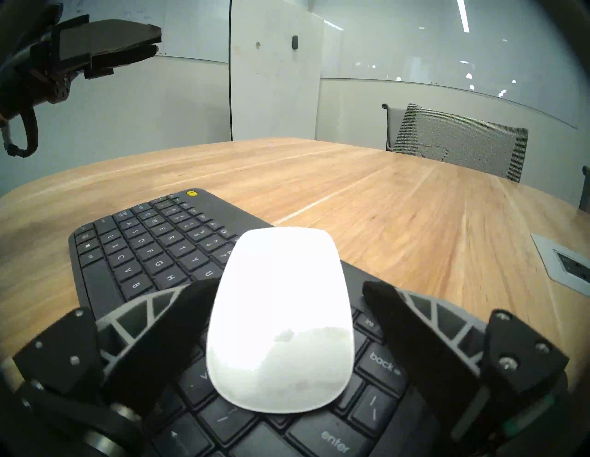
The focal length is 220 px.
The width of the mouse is 56 millimeters.
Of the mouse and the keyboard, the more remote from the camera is the keyboard.
